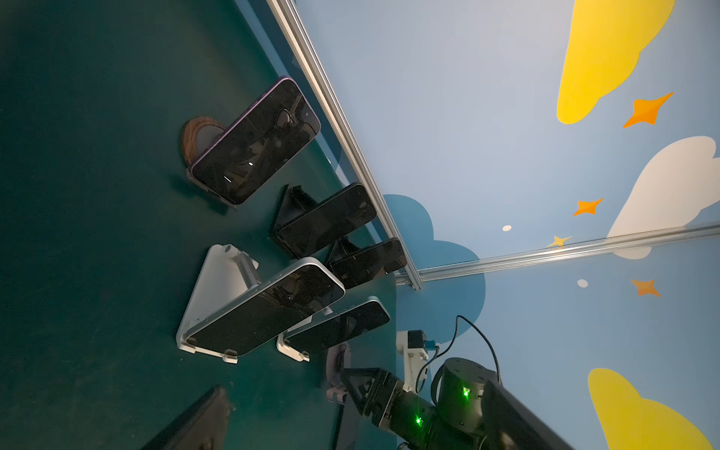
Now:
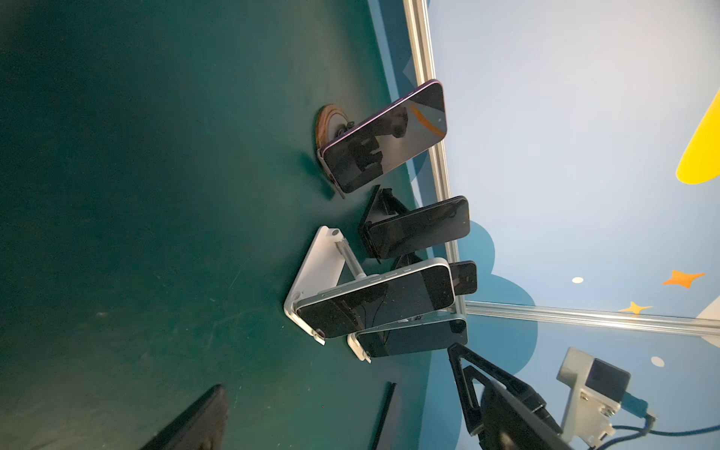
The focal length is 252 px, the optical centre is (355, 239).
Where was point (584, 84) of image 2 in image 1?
[460, 49]
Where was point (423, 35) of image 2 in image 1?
[296, 24]
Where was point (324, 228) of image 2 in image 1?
[216, 247]
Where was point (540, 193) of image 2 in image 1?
[453, 158]
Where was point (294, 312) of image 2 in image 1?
[184, 343]
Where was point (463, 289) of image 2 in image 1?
[395, 265]
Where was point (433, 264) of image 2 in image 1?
[300, 266]
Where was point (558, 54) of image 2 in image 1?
[430, 24]
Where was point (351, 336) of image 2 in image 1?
[279, 341]
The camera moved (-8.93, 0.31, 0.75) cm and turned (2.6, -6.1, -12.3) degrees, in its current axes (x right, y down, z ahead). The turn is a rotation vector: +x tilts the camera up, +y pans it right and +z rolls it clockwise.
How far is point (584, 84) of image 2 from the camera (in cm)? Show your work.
Match in image 1: (460, 49)
Lens distortion: small, but non-square pixels can throw off triangulation
Estimated depth ≈ 41.0 cm
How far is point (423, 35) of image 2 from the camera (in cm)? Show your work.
Match in image 1: (296, 24)
Lens distortion: small, but non-square pixels can throw off triangulation
Estimated depth ≈ 39.8 cm
